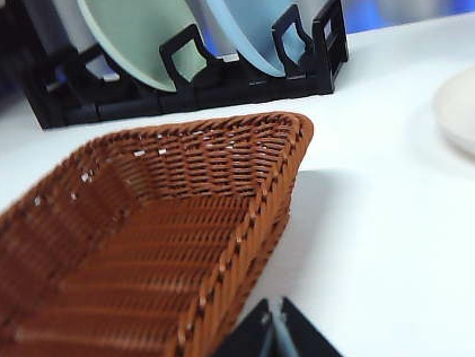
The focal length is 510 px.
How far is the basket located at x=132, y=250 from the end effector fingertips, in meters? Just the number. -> 0.286
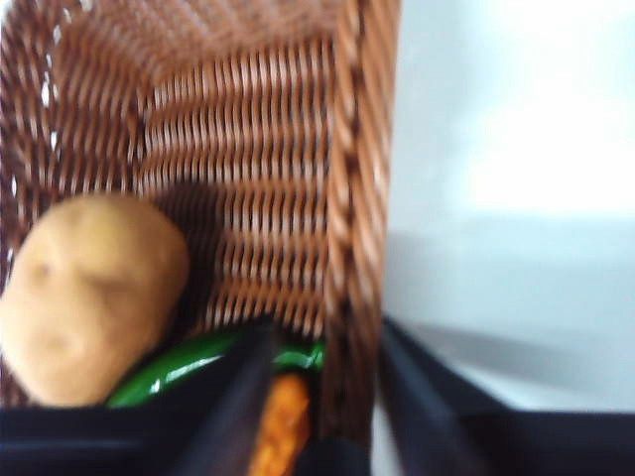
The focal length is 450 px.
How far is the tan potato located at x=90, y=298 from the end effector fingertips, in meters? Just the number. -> 0.099
